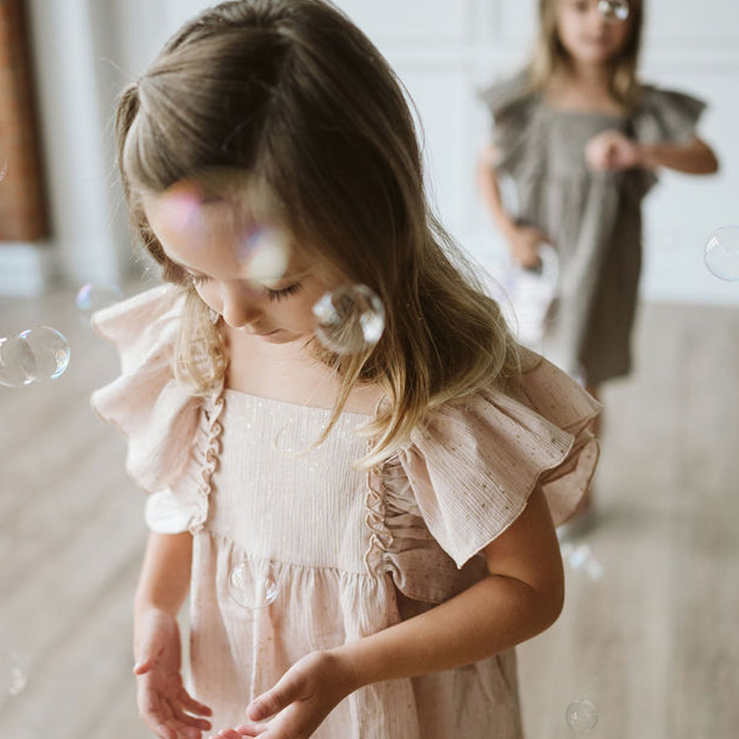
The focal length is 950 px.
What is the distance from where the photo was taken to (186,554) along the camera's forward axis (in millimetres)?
870

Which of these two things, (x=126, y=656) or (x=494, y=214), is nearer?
(x=126, y=656)

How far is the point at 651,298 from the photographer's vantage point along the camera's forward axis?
325 centimetres

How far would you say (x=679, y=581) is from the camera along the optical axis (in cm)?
178

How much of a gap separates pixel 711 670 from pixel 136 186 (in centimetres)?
133

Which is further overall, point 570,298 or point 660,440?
point 660,440

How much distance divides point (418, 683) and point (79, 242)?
286 centimetres

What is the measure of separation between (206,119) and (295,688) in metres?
0.38

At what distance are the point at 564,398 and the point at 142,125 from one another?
375 mm

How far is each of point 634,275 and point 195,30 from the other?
4.72 ft

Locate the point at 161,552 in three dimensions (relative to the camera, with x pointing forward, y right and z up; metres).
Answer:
(0.86, -0.19, -0.17)

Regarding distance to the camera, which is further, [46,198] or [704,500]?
[46,198]

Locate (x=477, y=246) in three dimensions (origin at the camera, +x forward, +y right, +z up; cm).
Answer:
(341, 39, 44)

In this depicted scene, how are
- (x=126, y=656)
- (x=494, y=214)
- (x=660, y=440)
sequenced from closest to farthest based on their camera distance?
1. (x=126, y=656)
2. (x=494, y=214)
3. (x=660, y=440)

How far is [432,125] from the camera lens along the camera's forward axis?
3347mm

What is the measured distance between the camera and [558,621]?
1.68m

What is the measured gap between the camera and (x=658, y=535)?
1.92 m

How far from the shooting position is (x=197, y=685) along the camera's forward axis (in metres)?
0.86

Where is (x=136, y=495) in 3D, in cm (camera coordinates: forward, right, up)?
(207, -51, -27)

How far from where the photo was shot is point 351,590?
2.44 feet

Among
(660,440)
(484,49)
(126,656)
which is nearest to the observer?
(126,656)

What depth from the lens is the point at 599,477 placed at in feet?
6.99

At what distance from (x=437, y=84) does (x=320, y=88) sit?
9.35ft
